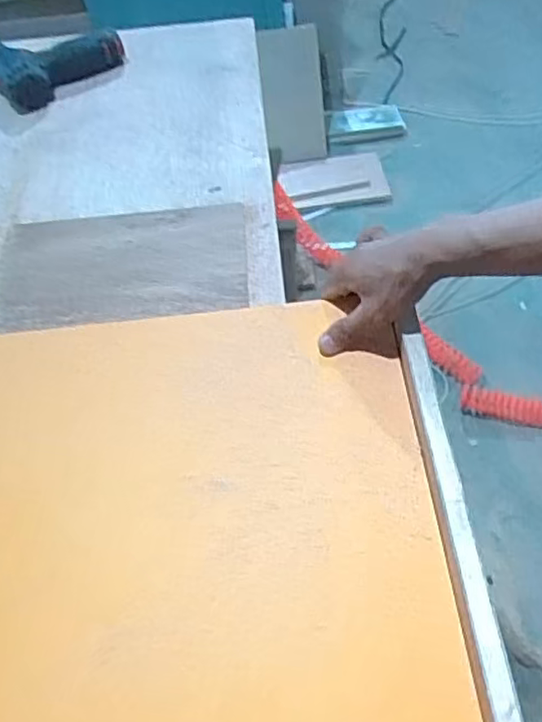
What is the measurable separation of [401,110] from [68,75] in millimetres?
1456

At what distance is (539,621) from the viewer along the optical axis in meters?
1.213

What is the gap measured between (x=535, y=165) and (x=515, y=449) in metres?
1.002

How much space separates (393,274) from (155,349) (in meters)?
0.228

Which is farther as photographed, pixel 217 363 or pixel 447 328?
pixel 447 328

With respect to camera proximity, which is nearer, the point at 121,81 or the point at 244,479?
the point at 244,479

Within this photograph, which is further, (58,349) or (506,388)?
(506,388)

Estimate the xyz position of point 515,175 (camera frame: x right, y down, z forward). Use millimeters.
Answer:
(757, -574, 1921)

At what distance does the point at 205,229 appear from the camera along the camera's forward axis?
0.731 m

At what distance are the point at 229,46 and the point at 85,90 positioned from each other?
230 mm

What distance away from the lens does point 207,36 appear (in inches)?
39.45

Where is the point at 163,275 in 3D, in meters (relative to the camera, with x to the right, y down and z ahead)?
(-0.115, -0.093, 0.690)

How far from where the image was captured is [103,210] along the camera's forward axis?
2.511 ft

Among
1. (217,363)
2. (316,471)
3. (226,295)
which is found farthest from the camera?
(226,295)

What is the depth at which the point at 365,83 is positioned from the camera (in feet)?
7.132

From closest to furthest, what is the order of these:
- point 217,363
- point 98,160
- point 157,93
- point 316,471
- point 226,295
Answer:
point 316,471
point 217,363
point 226,295
point 98,160
point 157,93

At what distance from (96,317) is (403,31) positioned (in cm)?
228.3

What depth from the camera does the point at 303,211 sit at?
186.5cm

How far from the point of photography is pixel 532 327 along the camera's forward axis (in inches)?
56.70

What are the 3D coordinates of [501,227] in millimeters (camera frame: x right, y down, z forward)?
(173, -100, 468)

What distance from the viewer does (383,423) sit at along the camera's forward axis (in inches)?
21.26

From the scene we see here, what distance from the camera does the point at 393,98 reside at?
214.5 centimetres

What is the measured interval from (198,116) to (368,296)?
0.448m
